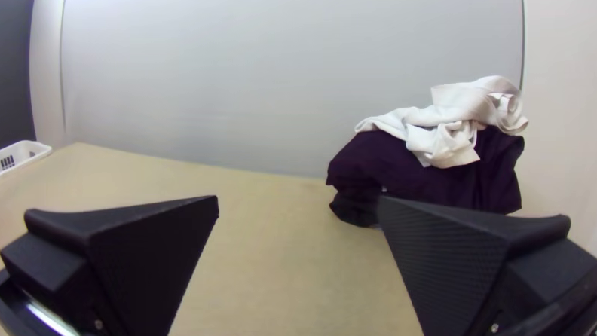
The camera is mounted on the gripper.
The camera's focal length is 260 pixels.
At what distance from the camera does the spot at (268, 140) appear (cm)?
Roughly 72.3 centimetres.
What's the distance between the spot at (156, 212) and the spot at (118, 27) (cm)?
Roughly 100.7 centimetres.
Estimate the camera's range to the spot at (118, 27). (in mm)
Roughly 672 millimetres.
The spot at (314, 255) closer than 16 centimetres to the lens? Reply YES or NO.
NO.
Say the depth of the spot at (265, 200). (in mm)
Roughly 509 millimetres.
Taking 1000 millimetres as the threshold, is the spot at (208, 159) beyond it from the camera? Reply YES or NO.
NO.
